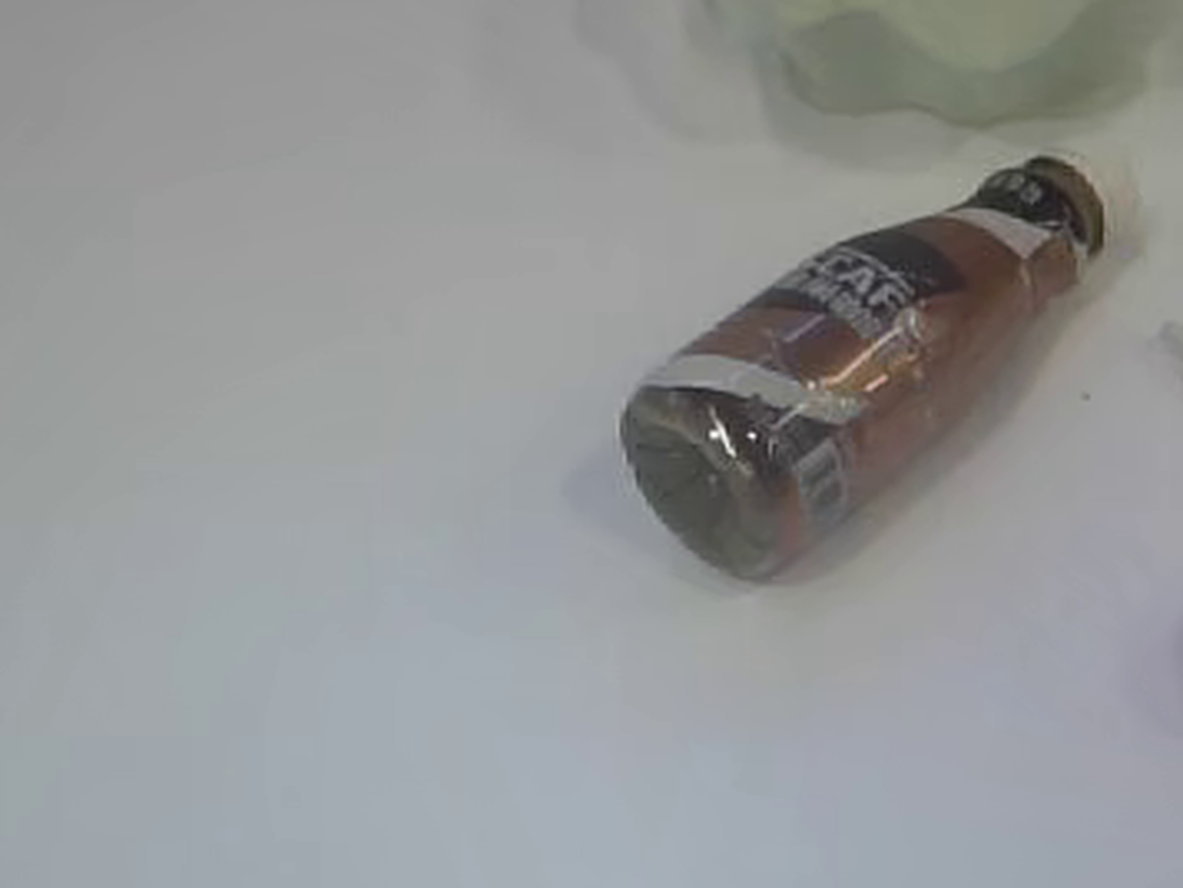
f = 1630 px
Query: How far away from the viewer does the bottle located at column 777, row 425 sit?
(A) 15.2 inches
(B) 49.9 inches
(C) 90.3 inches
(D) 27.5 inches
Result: (A)
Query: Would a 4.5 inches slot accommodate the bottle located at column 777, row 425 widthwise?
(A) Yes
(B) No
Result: (A)
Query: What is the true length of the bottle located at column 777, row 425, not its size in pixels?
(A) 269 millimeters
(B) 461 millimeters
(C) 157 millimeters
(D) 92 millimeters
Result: (C)
